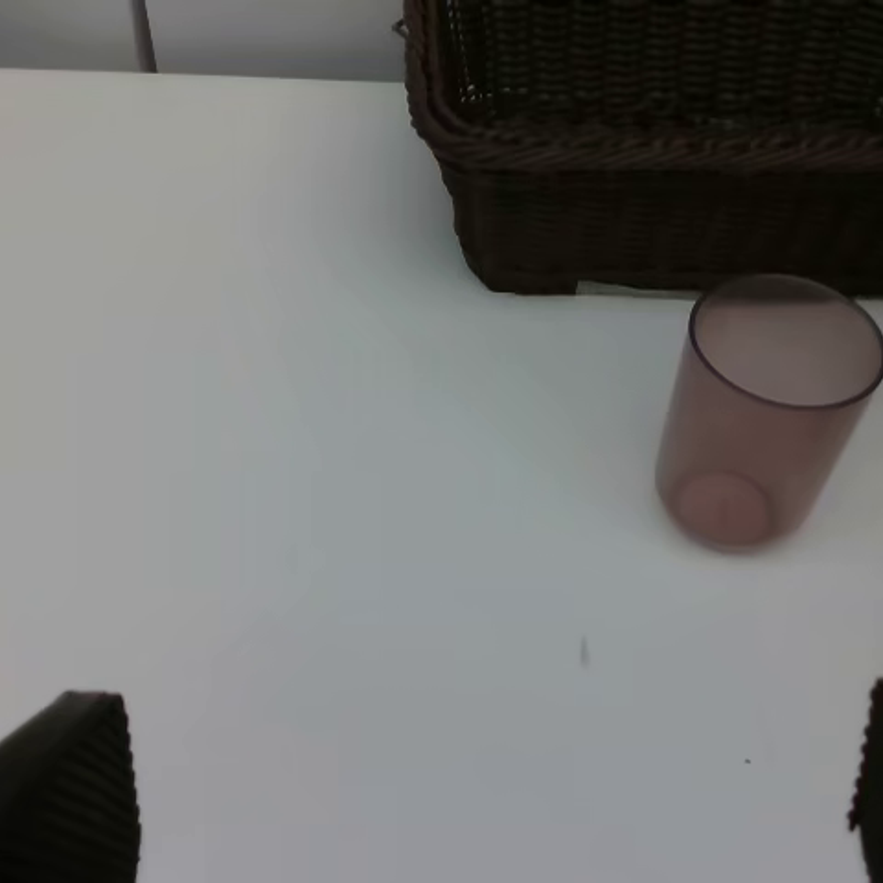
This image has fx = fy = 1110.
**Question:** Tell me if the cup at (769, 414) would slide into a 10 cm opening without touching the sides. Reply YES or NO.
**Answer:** YES

